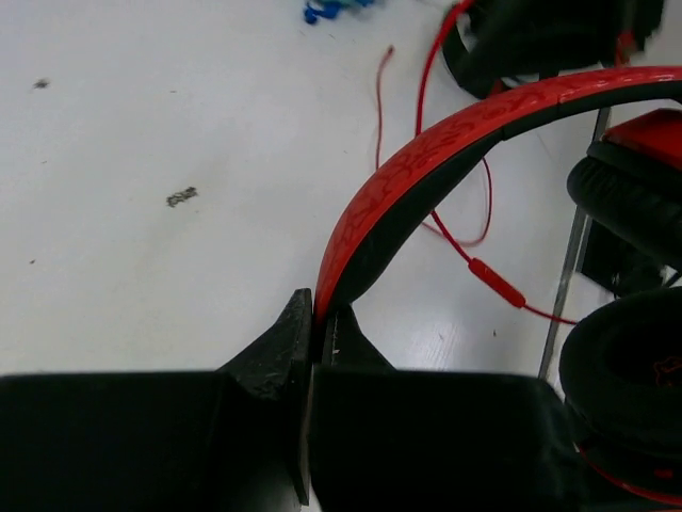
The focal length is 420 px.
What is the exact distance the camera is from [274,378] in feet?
0.26

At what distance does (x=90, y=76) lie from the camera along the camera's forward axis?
1.312ft

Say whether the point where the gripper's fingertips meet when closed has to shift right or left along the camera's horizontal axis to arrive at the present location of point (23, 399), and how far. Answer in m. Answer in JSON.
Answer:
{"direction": "left", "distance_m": 0.019}

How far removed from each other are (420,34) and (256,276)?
41.8 centimetres

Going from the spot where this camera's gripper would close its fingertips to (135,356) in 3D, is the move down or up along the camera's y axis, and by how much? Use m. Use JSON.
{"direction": "down", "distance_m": 0.058}

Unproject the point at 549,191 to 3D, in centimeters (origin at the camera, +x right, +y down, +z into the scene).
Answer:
(26.2, -8.6, 52.5)

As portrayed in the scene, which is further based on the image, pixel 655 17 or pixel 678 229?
pixel 655 17

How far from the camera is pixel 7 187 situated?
1.118 feet

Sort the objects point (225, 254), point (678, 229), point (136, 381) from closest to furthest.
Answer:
1. point (136, 381)
2. point (678, 229)
3. point (225, 254)

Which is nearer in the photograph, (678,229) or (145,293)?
(678,229)

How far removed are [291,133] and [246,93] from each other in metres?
0.07

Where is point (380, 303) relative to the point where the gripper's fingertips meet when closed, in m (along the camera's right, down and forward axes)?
(0.044, 0.025, 0.251)

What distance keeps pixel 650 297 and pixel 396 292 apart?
0.25 m

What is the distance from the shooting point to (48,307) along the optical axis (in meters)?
0.32

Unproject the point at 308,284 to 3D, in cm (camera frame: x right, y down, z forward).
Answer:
(-3.0, 2.2, 38.6)

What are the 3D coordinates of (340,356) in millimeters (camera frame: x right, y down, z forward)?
(0, 21, 91)

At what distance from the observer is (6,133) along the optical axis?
0.36m

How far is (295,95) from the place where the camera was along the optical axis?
1.523 ft

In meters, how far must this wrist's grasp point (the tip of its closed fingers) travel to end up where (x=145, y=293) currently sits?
0.25

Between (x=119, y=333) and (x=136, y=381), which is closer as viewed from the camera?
(x=136, y=381)

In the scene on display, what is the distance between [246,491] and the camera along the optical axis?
0.178ft

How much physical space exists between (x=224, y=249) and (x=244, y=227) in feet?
0.09

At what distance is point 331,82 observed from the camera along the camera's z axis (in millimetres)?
488

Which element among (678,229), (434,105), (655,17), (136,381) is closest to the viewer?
(136,381)

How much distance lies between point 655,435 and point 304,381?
0.13 metres

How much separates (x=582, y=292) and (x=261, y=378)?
0.49 metres

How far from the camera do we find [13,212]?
33.4 cm
